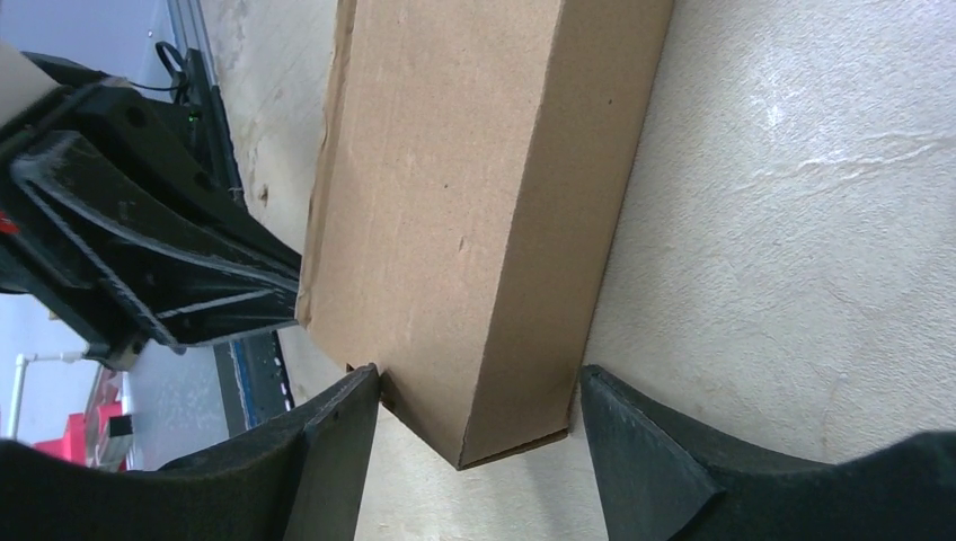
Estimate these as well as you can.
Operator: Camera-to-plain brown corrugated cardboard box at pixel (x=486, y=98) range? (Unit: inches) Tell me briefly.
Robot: 4.8in or so.
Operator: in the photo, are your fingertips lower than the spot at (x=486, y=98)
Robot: Yes.
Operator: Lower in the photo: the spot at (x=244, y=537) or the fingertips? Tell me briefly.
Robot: The spot at (x=244, y=537) is lower in the photo.
